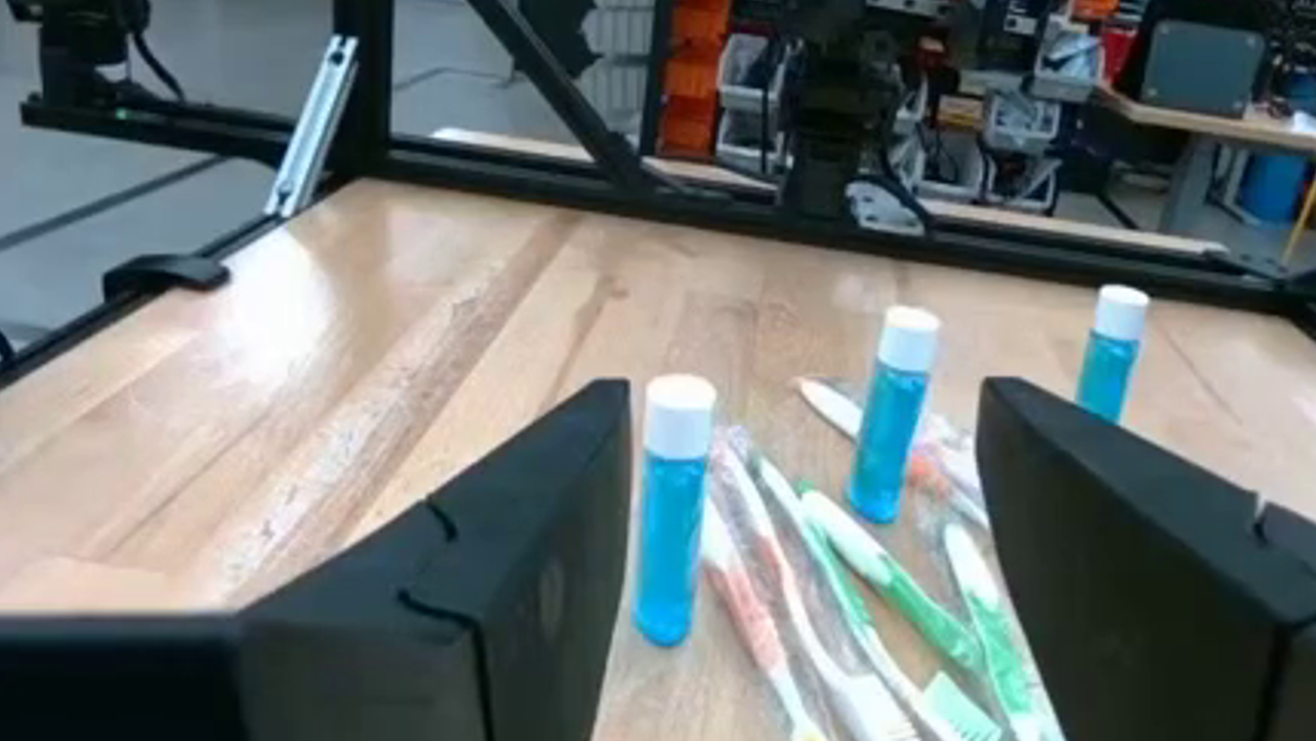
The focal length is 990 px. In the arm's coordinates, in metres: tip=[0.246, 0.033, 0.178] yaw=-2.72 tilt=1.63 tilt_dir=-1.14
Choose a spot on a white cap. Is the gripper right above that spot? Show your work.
White cap: pixel (680, 411)
Spot straight below the gripper: below the picture
Offset right in the picture ≈ -0.008 m
Offset up in the picture ≈ 0.187 m
Picture right, in the arm's axes = (cos(yaw), sin(yaw)) = (cos(-2.72), sin(-2.72)) = (-0.912, -0.409)
Picture up, in the arm's axes = (-sin(yaw), cos(yaw)) = (0.409, -0.912)
Move = offset right * picture right + offset up * picture up = -0.008 * (-0.912, -0.409) + 0.187 * (0.409, -0.912) = (0.084, -0.167) m
New position = tip + move = (0.246, 0.033) + (0.084, -0.167) = (0.330, -0.134) m
Distance to move = sqrt(0.084^2 + (-0.167)^2) = 0.187 m
Lined up (within 0.02 m)? 0.187 >= 0.02, so no
